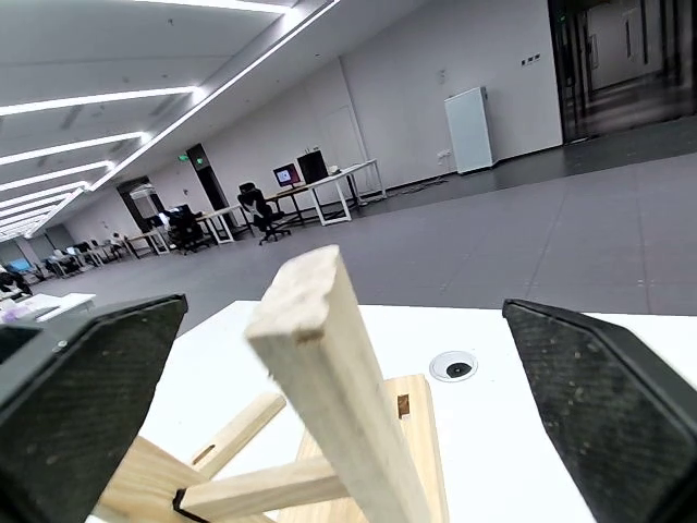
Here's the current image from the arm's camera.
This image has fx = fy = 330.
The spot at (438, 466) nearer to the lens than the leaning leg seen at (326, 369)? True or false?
False.
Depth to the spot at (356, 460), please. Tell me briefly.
Around 10.0 cm.
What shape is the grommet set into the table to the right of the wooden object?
The grommet is round.
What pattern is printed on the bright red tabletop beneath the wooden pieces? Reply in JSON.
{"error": "The tabletop is not red; it is plain white, with no printed pattern to be seen."}
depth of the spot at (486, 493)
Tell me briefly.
26.2 cm from the camera.
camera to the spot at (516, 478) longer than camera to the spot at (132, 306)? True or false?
True.
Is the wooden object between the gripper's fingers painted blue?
No, it is bare, pale wood.
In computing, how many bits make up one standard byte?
Eight bits
